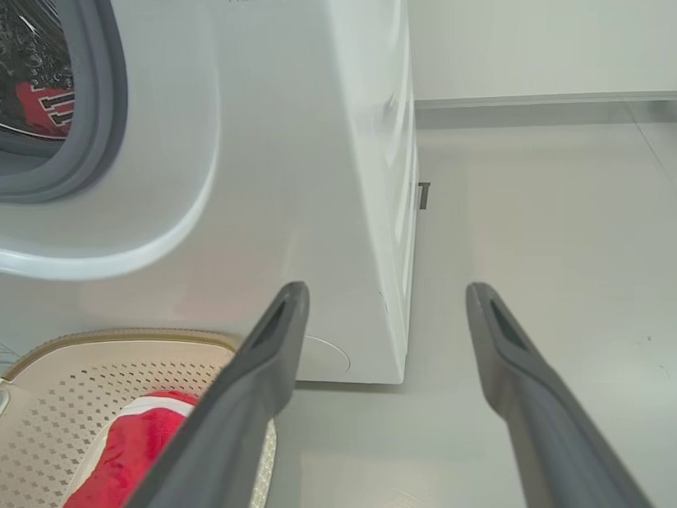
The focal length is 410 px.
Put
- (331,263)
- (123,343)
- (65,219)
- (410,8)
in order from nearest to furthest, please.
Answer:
(331,263), (65,219), (123,343), (410,8)

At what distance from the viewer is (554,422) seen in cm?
6.2

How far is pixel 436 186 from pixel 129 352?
54.9 cm

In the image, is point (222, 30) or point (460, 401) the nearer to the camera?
point (222, 30)

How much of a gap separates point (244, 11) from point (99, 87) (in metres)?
0.116

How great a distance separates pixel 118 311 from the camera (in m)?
0.411

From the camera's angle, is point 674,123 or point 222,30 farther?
point 674,123

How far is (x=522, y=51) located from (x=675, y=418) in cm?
63.2

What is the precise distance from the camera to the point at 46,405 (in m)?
0.440

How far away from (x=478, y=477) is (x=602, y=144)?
0.673m

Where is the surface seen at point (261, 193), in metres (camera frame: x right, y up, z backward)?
(-0.050, 0.039, -0.269)

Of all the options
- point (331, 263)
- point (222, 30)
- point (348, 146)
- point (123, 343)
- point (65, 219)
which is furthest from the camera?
point (123, 343)

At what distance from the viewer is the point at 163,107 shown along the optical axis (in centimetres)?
25.5

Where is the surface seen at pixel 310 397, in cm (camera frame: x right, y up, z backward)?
(-3.3, -17.1, -48.5)

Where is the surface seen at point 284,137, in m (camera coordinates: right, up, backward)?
(-0.031, 0.066, -0.235)

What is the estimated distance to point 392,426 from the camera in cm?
44.4

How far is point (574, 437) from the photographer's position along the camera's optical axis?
0.059 m

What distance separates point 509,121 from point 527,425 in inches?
35.86

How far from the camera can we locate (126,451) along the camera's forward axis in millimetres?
397

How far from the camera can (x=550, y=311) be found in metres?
0.514

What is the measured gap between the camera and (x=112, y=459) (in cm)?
40.0

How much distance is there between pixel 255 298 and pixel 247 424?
11.64 inches

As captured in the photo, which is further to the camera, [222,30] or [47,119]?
[47,119]
